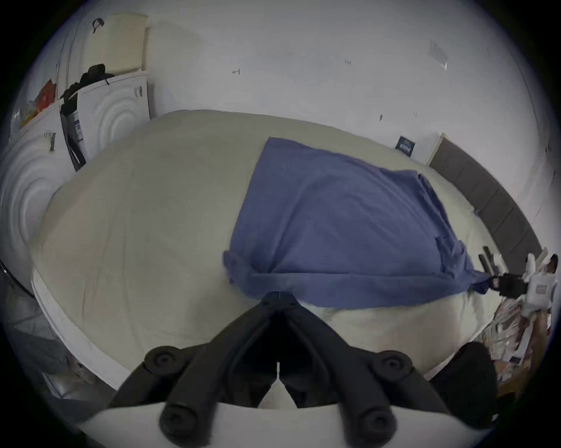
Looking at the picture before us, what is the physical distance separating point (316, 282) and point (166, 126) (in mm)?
938

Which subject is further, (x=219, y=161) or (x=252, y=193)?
(x=219, y=161)

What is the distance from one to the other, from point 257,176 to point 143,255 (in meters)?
0.246

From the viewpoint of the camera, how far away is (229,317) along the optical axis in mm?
156

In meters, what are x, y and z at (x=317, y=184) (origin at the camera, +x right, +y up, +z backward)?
(0.069, 0.076, -0.304)

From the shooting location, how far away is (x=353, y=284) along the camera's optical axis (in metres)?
0.184

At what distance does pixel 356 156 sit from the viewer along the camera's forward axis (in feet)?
1.601

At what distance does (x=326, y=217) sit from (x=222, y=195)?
0.180m

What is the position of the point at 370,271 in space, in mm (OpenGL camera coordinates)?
(126, -66, -205)

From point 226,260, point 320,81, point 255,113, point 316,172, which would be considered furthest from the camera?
point 255,113

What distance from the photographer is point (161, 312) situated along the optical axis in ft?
0.471

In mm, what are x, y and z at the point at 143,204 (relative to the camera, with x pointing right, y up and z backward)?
(-261, 39, -244)

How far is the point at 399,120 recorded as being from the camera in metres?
0.826

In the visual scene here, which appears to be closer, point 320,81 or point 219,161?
point 219,161

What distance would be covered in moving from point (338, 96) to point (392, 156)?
0.549 metres

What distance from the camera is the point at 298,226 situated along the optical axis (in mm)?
242

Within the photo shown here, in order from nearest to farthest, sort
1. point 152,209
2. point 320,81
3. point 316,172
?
point 152,209 < point 316,172 < point 320,81

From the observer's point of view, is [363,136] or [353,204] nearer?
[353,204]

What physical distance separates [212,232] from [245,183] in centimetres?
12.5

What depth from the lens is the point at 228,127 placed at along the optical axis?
569 millimetres

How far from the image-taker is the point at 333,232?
241 mm

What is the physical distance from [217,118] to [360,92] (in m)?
0.870

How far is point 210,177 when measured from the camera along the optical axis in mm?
312
